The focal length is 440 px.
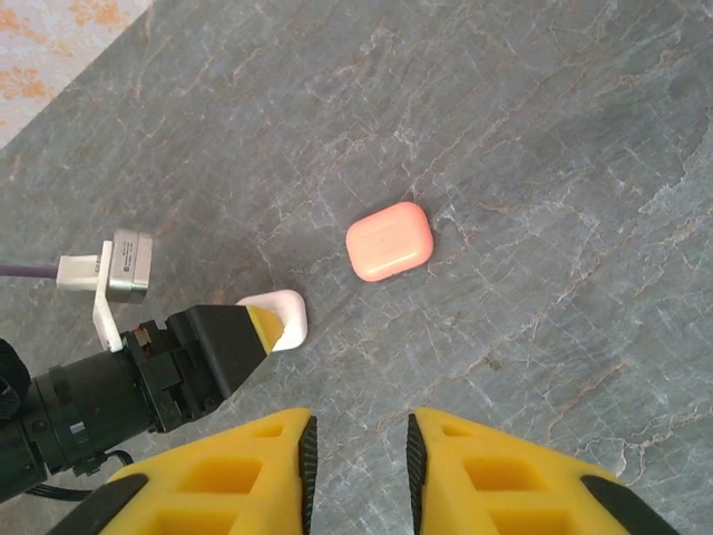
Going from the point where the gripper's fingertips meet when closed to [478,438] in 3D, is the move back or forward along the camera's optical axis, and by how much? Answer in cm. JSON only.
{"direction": "back", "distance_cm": 1.9}

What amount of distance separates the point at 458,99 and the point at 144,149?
1.069 ft

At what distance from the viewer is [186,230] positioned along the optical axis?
1.334 ft

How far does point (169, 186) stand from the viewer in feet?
1.389

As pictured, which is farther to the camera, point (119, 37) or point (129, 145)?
point (119, 37)

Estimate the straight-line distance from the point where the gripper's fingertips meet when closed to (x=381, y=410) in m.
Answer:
0.220

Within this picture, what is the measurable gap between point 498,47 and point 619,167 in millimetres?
115

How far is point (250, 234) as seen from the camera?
0.372 metres

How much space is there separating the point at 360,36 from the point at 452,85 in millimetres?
94

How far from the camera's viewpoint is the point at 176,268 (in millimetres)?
407

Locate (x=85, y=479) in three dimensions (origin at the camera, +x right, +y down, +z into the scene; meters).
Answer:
(-0.275, 0.216, 0.431)

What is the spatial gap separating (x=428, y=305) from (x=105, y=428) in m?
0.204

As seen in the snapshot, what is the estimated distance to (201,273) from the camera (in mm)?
393

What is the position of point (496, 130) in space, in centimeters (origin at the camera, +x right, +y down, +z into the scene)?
(9.0, -8.8, 28.8)

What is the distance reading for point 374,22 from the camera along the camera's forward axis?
13.38 inches

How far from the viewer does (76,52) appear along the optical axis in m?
0.494

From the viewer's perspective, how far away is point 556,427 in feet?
0.831

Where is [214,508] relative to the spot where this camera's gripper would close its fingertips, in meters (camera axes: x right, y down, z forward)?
(-0.020, -0.003, -0.036)

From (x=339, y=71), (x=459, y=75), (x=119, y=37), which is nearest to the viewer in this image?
(x=459, y=75)

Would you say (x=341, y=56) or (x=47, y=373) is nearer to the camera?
(x=47, y=373)

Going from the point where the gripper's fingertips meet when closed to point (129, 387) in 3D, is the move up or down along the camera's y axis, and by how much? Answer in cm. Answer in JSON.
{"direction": "down", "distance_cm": 3.4}

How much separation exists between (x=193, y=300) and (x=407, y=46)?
0.279 meters

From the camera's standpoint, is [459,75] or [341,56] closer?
[459,75]

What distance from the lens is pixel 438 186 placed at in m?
0.302

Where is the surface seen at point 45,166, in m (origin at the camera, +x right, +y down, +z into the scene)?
(-0.387, -0.119, 0.528)

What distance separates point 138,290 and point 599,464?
0.292 metres

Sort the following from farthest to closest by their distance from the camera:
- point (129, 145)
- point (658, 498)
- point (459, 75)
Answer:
1. point (129, 145)
2. point (459, 75)
3. point (658, 498)
